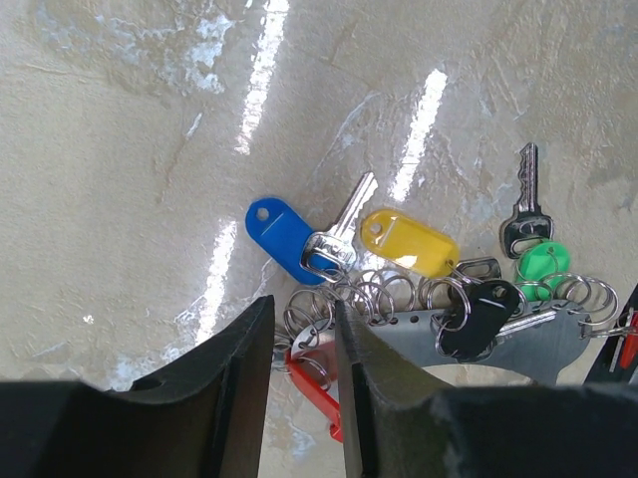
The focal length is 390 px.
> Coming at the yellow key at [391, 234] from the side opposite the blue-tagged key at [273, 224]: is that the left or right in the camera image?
right
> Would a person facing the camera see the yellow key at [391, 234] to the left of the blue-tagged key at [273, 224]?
yes
